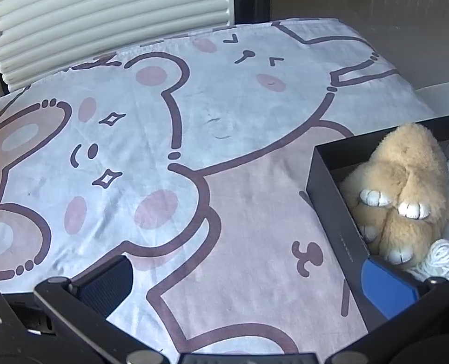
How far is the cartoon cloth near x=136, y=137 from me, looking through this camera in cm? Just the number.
42.2

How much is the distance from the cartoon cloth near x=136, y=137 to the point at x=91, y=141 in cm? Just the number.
6.5

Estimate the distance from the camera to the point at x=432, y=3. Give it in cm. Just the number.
101.1

